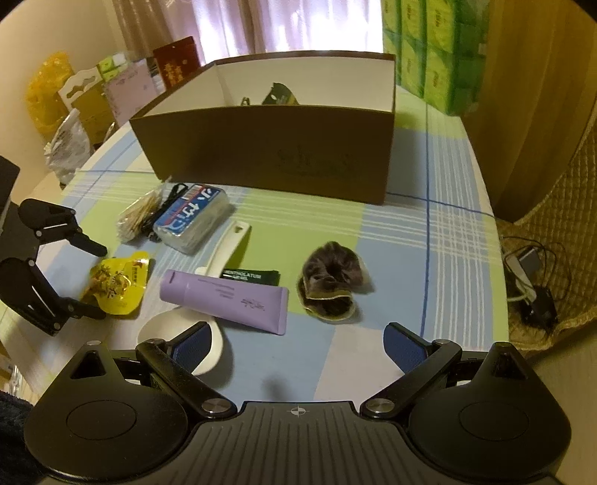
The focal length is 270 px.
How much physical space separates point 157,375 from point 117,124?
1409mm

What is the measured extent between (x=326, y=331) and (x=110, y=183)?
0.466 metres

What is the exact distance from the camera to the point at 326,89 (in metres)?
0.428

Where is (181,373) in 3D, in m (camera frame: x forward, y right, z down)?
(0.069, -0.033, 0.033)

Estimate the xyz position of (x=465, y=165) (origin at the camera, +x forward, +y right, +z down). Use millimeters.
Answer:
(341, 245, -135)

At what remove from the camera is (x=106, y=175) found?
17.33 inches

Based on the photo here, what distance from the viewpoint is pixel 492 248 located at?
0.257 metres

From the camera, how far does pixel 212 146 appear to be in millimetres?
305

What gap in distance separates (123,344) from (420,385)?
278 millimetres

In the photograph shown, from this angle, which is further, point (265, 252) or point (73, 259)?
point (73, 259)

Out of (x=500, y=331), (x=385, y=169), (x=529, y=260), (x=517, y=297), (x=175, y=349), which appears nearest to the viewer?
(x=175, y=349)

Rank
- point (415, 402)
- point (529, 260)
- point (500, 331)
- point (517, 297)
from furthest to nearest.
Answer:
point (529, 260)
point (517, 297)
point (500, 331)
point (415, 402)

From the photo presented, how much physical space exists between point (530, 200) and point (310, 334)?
910 mm

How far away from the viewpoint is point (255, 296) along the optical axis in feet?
0.774

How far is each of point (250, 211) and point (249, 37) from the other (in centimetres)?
144.4

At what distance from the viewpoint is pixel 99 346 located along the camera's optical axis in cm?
7.3

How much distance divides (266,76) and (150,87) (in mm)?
1217

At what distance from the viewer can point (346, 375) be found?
0.205m

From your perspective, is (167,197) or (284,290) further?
(167,197)

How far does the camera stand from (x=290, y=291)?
257 millimetres

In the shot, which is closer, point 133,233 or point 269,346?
point 269,346

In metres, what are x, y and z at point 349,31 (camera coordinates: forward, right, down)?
(1.063, 0.259, -1.157)

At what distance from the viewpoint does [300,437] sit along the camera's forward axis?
1.87 inches
